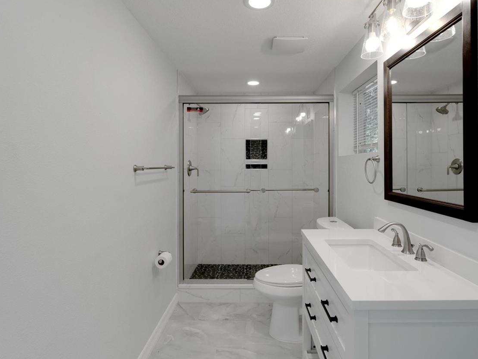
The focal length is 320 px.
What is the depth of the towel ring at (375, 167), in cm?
217.2
